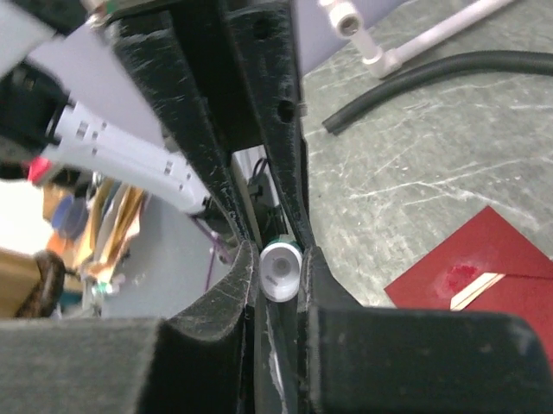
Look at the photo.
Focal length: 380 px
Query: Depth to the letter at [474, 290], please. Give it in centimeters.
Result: The depth is 40.9 cm.
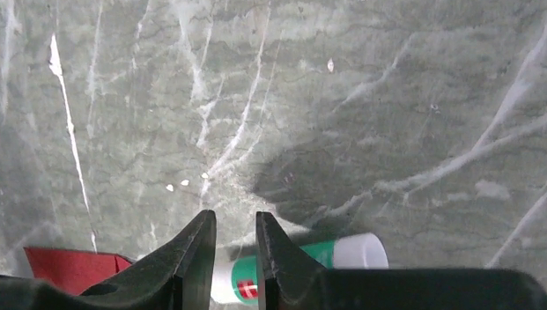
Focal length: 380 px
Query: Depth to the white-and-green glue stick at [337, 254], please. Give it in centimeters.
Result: The depth is 13.8 cm.
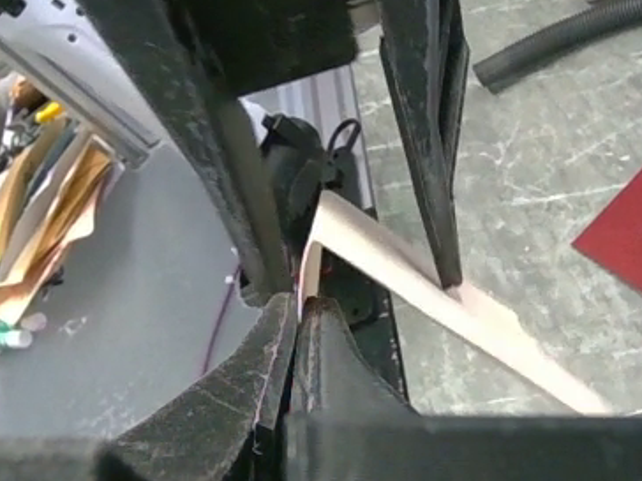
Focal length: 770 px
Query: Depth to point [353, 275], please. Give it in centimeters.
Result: The depth is 65.9 cm.
